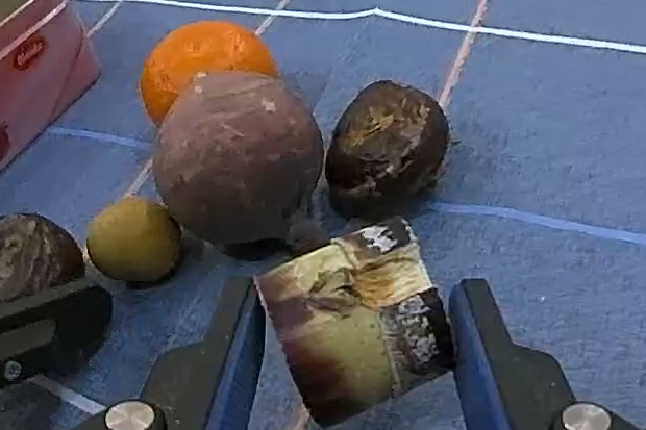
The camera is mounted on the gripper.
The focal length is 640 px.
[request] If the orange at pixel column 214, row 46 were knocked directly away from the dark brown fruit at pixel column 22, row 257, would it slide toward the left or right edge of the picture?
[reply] right
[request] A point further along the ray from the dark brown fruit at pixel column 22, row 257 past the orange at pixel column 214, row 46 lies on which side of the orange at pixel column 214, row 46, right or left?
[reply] right
